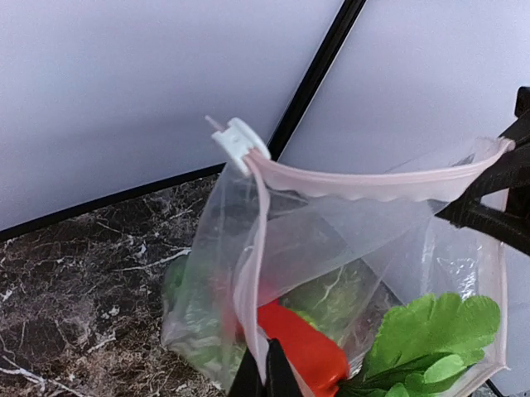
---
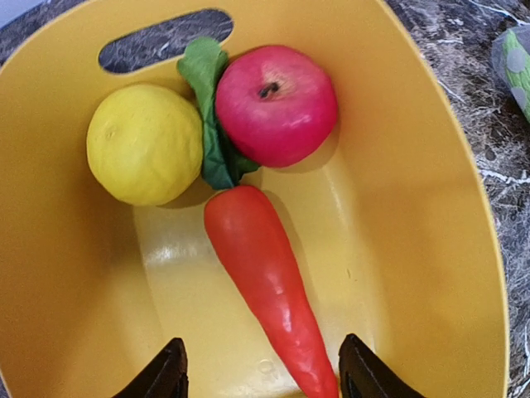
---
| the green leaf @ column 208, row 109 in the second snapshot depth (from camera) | 162 mm |
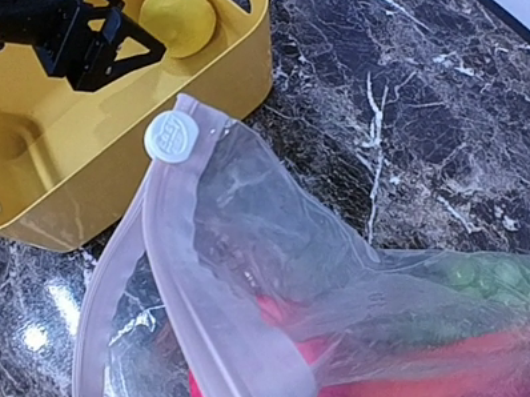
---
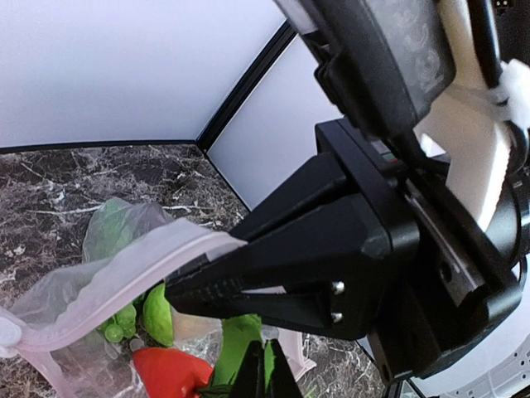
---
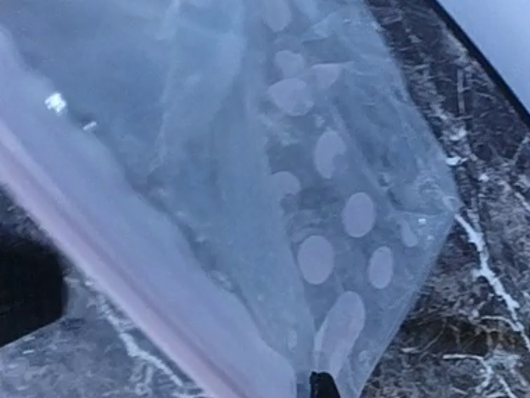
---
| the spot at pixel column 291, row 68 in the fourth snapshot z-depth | 594 mm |
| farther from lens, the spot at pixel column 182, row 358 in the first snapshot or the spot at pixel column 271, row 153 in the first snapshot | the spot at pixel column 271, row 153 in the first snapshot |
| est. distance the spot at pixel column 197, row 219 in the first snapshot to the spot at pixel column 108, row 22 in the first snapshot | 340 mm |
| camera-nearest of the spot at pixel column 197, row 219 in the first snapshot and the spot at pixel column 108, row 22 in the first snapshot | the spot at pixel column 108, row 22 in the first snapshot |
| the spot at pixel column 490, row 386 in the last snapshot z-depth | 350 mm |
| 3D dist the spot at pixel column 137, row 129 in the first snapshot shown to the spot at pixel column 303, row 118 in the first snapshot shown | 409 mm |
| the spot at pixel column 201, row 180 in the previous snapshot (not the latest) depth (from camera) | 584 mm |
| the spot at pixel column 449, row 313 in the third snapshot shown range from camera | 320 mm |
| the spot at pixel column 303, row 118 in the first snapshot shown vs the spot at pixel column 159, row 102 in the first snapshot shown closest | the spot at pixel column 159, row 102 in the first snapshot shown |
